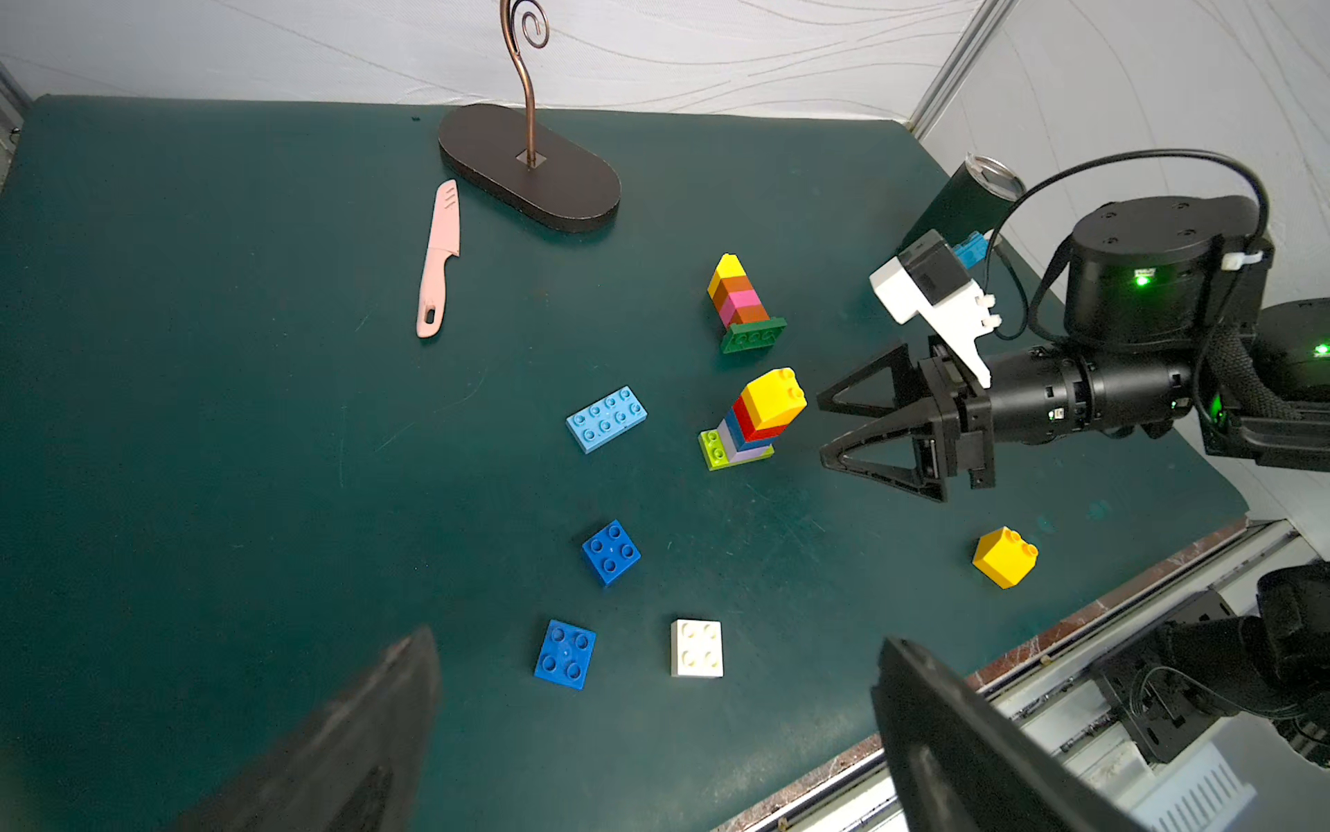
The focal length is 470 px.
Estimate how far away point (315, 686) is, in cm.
27.7
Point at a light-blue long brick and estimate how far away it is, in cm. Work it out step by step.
Position in the image: (607, 418)
Opposite edges: (575, 437), (638, 399)
Size in pixels = sqrt((638 - 575)^2 + (437 - 399)^2) = 74 px
Actual size ≈ 6.3 cm
Depth = focal length * actual size / size in pixels = 470 * 6.3 / 74 = 40.0 cm
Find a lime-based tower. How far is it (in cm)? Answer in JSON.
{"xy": [756, 426], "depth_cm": 34.9}
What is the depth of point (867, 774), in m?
0.32
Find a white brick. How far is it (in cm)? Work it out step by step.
Position in the image: (696, 649)
Opposite edges: (671, 648), (722, 648)
Size in pixels = 722 - 671 = 51 px
Actual size ≈ 3.5 cm
Depth = focal length * actual size / size in pixels = 470 * 3.5 / 51 = 32.3 cm
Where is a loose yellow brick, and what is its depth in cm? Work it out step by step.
Position in the image: (1006, 557)
Opposite edges: (987, 577), (1020, 535)
Size in pixels = sqrt((1020 - 987)^2 + (577 - 535)^2) = 53 px
Actual size ≈ 4.3 cm
Depth = focal length * actual size / size in pixels = 470 * 4.3 / 53 = 38.1 cm
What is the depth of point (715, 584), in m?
0.36
